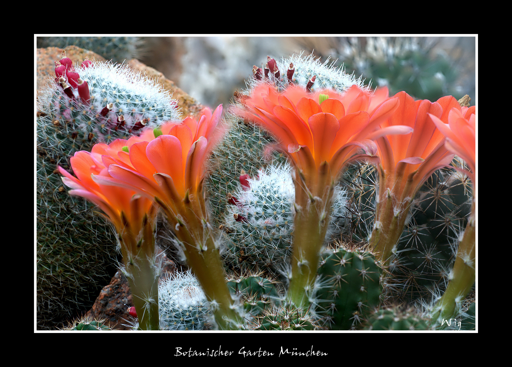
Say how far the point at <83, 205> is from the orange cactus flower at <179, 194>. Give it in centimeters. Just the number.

8.2

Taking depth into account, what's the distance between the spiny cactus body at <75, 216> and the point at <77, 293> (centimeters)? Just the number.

3.9

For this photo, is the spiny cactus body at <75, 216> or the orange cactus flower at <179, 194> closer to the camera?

orange cactus flower

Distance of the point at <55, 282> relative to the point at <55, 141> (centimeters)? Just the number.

7.1

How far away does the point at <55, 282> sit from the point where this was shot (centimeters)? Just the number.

25.9

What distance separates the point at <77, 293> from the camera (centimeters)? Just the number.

26.2

